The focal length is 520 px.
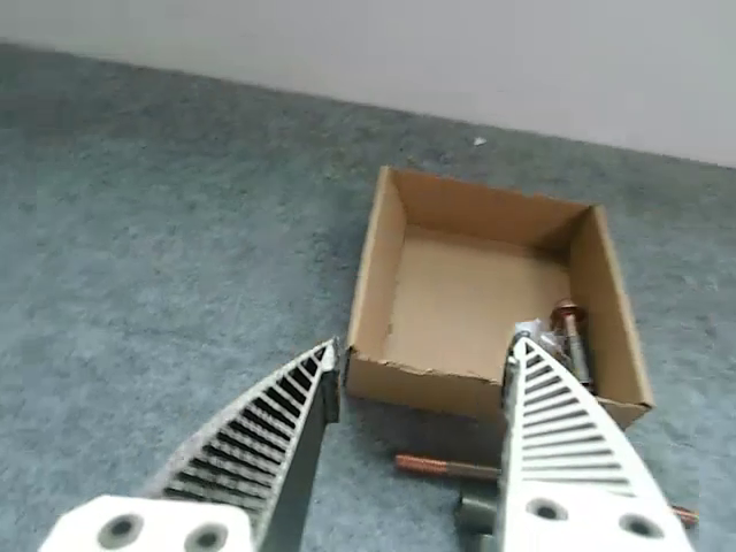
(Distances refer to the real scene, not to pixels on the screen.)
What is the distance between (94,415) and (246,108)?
0.974 ft

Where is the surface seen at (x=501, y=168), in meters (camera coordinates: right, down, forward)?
(0.116, -0.093, 0.449)

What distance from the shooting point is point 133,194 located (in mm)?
380

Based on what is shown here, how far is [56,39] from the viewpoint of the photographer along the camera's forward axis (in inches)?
19.22

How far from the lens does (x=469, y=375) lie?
0.834 ft

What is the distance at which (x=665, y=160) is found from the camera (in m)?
0.483

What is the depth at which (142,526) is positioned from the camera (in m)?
0.073

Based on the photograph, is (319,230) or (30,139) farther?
(30,139)

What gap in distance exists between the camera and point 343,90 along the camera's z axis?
48.6 centimetres

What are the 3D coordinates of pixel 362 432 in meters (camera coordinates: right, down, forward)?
(-0.003, 0.085, 0.281)

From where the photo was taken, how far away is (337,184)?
16.24 inches

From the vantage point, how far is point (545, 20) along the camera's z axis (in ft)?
1.359

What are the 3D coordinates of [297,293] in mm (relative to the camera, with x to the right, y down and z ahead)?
(-46, 12, 338)

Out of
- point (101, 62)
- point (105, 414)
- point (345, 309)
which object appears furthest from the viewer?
point (101, 62)

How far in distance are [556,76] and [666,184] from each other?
137 millimetres

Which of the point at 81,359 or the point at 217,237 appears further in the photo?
the point at 217,237

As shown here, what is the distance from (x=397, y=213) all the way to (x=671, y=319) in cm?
20.1

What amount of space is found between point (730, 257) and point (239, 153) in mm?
397

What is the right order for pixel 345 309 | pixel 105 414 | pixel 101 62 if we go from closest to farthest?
pixel 105 414, pixel 345 309, pixel 101 62

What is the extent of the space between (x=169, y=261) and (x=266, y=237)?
6.6cm

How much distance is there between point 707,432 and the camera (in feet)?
0.994

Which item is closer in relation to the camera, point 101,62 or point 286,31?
point 286,31

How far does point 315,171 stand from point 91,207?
0.165 metres
